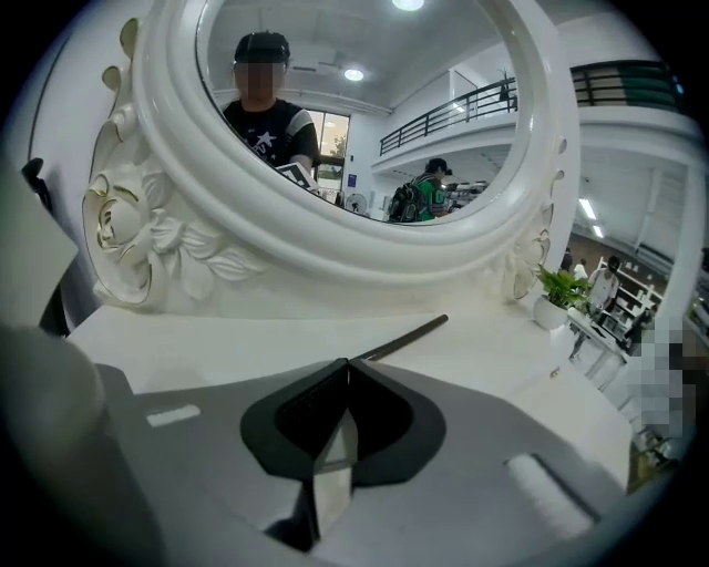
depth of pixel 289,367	11.0 centimeters
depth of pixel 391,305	17.3 centimeters
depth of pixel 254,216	9.5 centimeters
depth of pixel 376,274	13.4 centimeters
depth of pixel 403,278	14.3 centimeters
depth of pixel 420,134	337.3 centimeters
